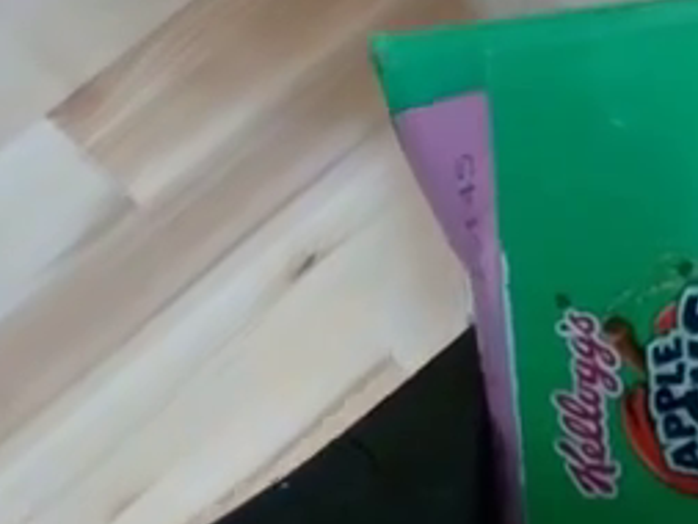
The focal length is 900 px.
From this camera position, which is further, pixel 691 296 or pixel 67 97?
pixel 67 97

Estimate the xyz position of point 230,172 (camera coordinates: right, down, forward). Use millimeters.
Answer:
(-42, -34, 345)

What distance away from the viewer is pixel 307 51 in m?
0.34

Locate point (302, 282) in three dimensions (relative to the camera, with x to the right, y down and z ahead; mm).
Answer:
(-17, 8, 365)

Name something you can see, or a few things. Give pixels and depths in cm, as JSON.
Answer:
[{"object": "narrow side panel", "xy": [456, 186], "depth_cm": 7.9}]

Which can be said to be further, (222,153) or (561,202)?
(222,153)

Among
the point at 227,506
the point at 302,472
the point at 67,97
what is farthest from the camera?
the point at 227,506

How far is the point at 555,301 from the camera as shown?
0.252 feet

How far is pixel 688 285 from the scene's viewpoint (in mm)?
73

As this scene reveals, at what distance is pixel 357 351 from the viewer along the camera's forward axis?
0.38m

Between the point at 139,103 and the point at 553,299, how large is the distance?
0.28 meters

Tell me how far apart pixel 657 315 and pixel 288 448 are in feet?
1.06

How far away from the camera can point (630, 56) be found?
2.77 inches

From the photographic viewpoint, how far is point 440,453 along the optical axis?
72 mm

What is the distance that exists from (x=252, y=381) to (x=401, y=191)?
96 millimetres

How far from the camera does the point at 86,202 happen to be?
33.9 centimetres

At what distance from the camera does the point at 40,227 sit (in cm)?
33.9

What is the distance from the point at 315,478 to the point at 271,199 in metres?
0.29
